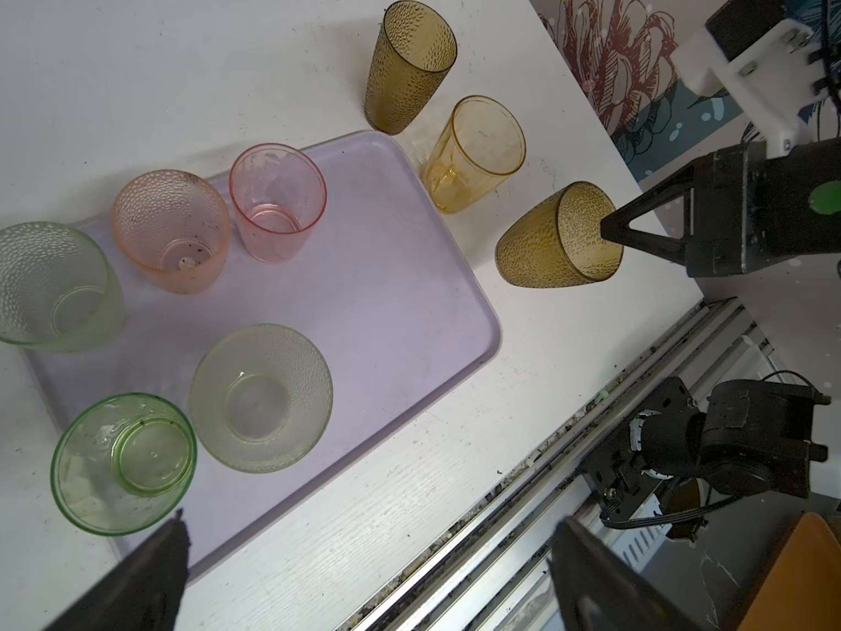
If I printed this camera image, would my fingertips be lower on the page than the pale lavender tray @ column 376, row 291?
yes

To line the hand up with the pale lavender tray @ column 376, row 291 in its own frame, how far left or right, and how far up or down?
1.2 cm right, then 5.5 cm down

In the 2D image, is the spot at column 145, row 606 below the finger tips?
yes

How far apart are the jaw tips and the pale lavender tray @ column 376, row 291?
approx. 29.6 cm

